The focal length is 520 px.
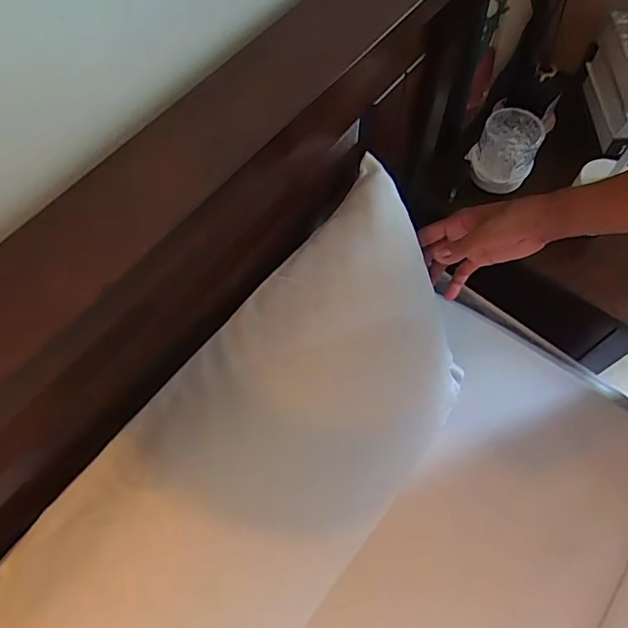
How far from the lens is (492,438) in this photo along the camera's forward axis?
67.8cm

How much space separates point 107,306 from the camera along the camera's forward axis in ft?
0.878

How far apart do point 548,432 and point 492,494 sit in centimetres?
11.8

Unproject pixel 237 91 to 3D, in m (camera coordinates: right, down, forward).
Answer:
(-0.047, -0.137, 0.317)

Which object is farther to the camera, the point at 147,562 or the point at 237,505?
the point at 237,505

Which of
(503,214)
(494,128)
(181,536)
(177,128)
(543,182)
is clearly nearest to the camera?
(177,128)

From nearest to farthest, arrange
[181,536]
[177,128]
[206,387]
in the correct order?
1. [177,128]
2. [181,536]
3. [206,387]

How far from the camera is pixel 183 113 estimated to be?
1.022ft

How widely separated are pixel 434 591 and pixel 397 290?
1.344 ft

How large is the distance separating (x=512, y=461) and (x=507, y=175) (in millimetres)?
403

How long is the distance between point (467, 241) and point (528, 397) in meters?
0.313

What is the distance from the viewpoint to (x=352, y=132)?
1.498ft

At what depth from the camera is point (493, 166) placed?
0.750 meters

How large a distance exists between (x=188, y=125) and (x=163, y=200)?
0.181ft

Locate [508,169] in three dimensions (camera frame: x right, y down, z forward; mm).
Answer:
(278, -208, 738)

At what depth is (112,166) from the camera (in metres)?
0.296

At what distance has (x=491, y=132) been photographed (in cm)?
73.2

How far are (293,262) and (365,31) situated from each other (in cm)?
18.7

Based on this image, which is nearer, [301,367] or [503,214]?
[301,367]

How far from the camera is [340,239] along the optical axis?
45.1 cm

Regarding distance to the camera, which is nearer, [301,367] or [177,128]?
[177,128]

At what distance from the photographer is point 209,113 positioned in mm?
312

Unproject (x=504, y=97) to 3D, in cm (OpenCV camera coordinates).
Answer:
(31.9, -36.3, 86.3)
